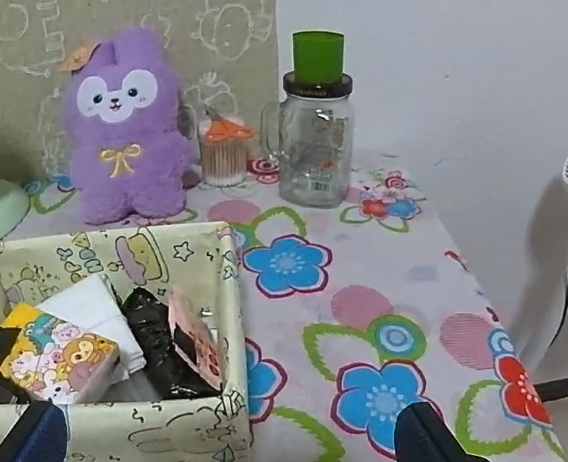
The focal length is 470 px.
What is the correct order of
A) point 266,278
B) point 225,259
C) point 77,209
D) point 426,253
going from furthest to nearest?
point 77,209, point 426,253, point 266,278, point 225,259

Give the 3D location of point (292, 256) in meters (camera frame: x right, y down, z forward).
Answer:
(0.009, 0.024, 0.455)

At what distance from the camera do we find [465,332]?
14.59 inches

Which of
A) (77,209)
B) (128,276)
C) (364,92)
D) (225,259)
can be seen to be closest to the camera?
(225,259)

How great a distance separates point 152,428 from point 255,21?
0.488 metres

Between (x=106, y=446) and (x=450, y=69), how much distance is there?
0.603 meters

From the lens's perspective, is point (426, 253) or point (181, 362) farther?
point (426, 253)

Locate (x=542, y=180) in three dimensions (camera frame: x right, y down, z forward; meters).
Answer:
(0.436, -0.093, 0.710)

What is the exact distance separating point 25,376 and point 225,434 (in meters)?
0.111

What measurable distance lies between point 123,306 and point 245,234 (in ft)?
0.617

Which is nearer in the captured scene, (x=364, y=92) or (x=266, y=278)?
(x=266, y=278)

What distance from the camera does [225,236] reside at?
31.0 centimetres

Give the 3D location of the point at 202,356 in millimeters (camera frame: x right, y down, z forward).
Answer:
(-48, 74, 271)

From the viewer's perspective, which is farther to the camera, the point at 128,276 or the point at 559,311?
the point at 559,311

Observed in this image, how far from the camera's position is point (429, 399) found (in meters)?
0.315

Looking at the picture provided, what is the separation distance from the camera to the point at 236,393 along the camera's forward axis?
20.3cm

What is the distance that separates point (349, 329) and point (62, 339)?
0.223 meters

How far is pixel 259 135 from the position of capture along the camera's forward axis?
0.616m

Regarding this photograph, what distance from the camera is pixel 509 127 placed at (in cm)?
65.2

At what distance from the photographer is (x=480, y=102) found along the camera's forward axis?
0.626 metres

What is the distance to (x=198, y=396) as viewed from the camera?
0.826 feet

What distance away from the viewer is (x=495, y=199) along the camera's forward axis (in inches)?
28.35

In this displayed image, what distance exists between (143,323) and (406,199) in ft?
1.179
